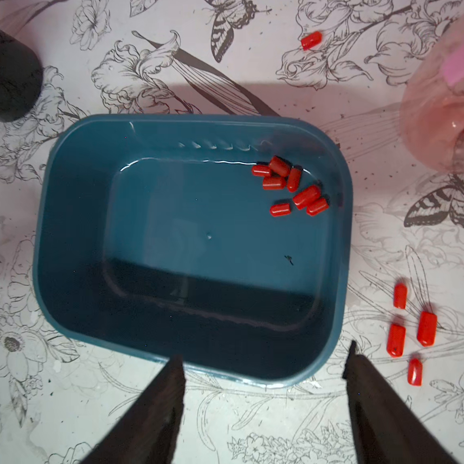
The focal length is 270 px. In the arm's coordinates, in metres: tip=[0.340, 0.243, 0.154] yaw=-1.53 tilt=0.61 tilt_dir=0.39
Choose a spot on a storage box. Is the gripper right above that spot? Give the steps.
Storage box: at (66, 239)
Going straight down, the gripper lands at: (306, 298)
Offset right in the image ≈ -0.210 m
Offset up in the image ≈ 0.046 m
Image right, in the arm's axes = (cos(yaw), sin(yaw)) = (cos(-1.53), sin(-1.53)) = (0.041, -0.999)
Image up, in the arm's axes = (-sin(yaw), cos(yaw)) = (0.999, 0.041)
Move = offset right · image right + offset up · image up = -0.210 · (0.041, -0.999) + 0.046 · (0.999, 0.041) = (0.037, 0.212) m
New position = tip + move = (0.340, 0.243) + (0.037, 0.212) = (0.377, 0.455) m
Length of the move = √(0.037² + 0.212²) = 0.215 m
Lined up (within 0.02 m)? 0.215 ≥ 0.02, so no
